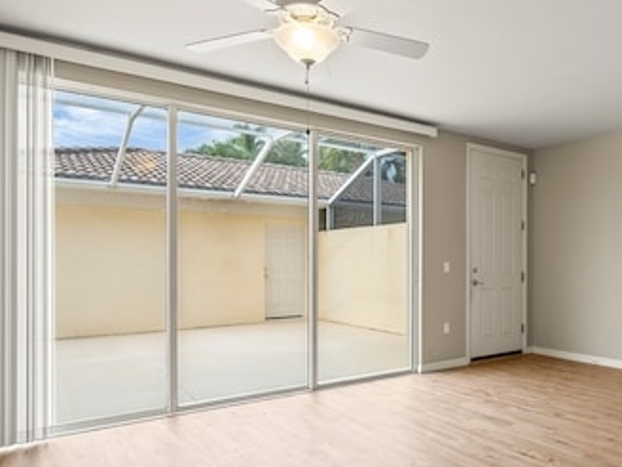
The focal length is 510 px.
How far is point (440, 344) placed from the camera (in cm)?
555

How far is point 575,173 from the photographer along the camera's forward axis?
18.9 feet

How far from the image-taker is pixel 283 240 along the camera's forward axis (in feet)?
16.9

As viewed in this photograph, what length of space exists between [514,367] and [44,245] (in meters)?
4.59

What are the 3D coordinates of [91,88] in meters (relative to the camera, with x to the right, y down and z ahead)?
(-1.49, -1.01, 4.09)

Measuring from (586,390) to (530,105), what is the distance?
8.98 ft

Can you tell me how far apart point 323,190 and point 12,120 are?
2394mm

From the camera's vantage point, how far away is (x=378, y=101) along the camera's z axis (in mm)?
4821

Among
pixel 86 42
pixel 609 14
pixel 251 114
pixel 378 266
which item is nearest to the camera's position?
pixel 609 14

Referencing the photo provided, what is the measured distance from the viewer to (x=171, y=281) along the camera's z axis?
4.23 m

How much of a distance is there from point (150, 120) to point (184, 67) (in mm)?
515

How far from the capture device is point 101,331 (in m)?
4.59

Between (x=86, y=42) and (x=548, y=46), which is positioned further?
(x=86, y=42)

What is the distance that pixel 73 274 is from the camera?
4.29 metres

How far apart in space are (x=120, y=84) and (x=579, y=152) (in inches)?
191

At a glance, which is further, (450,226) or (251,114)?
(450,226)

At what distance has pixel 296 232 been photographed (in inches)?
199

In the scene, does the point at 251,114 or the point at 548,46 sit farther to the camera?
the point at 251,114

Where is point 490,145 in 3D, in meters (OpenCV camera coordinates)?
(2.23, -1.08, 6.05)

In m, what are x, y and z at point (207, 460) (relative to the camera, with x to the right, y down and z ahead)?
(-0.60, 1.39, 3.20)

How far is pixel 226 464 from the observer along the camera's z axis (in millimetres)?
3118

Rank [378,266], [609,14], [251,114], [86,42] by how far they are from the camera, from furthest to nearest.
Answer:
[378,266]
[251,114]
[86,42]
[609,14]

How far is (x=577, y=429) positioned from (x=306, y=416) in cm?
204
